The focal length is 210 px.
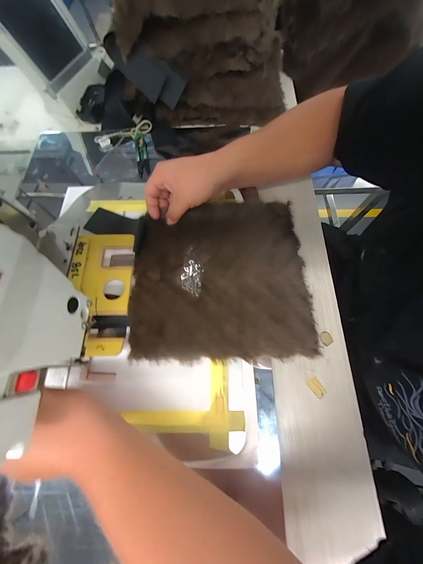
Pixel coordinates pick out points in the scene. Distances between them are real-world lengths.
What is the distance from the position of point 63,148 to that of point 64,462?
0.554 metres

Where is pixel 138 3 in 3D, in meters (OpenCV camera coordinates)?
(-0.113, -0.436, 0.319)

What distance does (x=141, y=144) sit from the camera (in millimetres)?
423

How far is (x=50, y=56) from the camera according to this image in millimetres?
501

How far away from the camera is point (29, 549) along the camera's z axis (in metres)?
0.252

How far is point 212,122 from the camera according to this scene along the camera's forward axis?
1.480ft

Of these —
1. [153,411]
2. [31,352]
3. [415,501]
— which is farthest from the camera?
[415,501]

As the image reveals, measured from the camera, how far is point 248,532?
186mm

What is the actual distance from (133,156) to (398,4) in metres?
0.575

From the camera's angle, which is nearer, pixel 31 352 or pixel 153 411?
pixel 31 352

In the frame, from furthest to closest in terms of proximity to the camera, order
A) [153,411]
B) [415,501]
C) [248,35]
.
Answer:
[415,501] > [248,35] > [153,411]

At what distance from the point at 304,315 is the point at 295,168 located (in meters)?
0.242

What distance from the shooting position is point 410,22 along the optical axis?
402 millimetres

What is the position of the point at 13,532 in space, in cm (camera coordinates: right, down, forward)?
(-26.7, 33.8, 29.5)

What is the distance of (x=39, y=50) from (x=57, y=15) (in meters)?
0.110

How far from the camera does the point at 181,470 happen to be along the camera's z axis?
0.701 ft

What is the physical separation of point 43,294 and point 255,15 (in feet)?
1.623

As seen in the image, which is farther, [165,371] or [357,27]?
[357,27]

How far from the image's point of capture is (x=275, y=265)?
32.6 cm

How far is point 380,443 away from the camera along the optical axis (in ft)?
1.159

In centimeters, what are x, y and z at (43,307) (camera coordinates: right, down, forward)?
(-13.9, 2.1, 17.7)

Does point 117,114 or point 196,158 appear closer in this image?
point 196,158

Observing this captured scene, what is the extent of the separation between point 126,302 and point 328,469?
34.2cm
